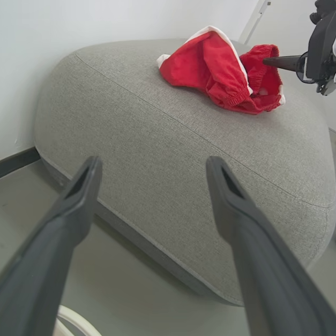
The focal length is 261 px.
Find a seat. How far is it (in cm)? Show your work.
Position in the image: (157, 127)
Opposite edges: (72, 52), (323, 251)
Size in pixels = sqrt((323 - 72)**2 + (251 - 52)**2) = 320 px
True size ~ 52.2 cm
Depth = focal length * true size / size in pixels = 261 * 52.2 / 320 = 42.6 cm
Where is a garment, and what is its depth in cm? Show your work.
Position in the image: (217, 71)
Opposite edges: (214, 103), (231, 44)
Size in pixels = sqrt((231 - 214)**2 + (103 - 44)**2) = 61 px
True size ~ 9.3 cm
Depth = focal length * true size / size in pixels = 261 * 9.3 / 61 = 39.8 cm
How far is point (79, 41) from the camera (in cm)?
54.5
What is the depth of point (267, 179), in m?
0.377
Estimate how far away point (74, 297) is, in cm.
46.2
